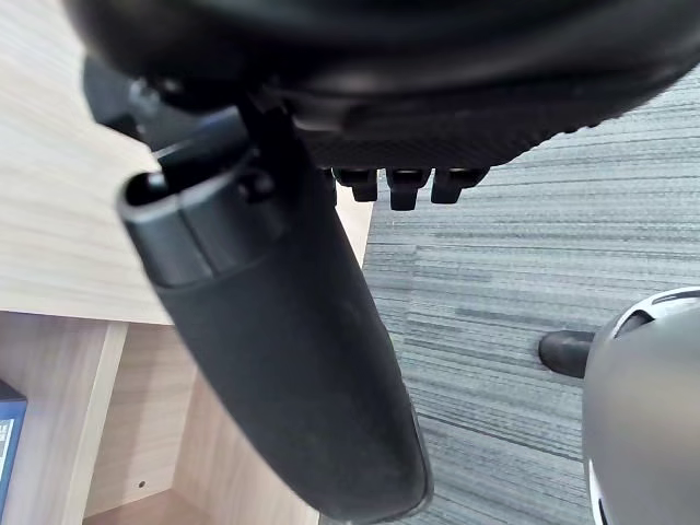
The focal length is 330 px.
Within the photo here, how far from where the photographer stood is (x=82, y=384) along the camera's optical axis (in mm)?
304

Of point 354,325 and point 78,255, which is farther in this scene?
point 78,255

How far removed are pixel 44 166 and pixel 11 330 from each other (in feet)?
0.97

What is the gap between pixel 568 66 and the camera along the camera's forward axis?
0.142ft

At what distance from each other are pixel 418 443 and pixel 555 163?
63.3cm

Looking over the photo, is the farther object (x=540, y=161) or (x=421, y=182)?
(x=540, y=161)

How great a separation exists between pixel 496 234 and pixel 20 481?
28.08 inches

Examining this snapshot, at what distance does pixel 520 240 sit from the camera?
576 mm

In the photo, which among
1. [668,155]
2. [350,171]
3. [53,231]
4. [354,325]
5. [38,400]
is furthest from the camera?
[668,155]

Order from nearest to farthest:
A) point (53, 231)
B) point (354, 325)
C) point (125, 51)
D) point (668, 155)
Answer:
point (125, 51) → point (354, 325) → point (53, 231) → point (668, 155)

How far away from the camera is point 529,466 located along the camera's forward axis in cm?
50.6

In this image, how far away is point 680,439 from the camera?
14.1 cm

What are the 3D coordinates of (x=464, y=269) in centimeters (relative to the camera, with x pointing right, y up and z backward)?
(19.9, -0.7, -61.0)

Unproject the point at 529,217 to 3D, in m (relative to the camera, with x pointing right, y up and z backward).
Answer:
(0.302, 0.085, -0.576)

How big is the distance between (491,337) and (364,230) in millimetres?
331

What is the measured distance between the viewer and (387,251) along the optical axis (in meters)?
0.69

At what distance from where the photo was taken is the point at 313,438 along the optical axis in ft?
0.21

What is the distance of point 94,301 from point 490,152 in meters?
0.32

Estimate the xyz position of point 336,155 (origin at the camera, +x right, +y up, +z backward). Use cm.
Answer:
(-0.4, 2.3, -6.8)

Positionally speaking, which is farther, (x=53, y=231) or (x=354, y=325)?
(x=53, y=231)

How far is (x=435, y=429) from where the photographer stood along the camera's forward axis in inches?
22.79

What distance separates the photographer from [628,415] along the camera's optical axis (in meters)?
0.16

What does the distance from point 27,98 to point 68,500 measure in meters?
0.33
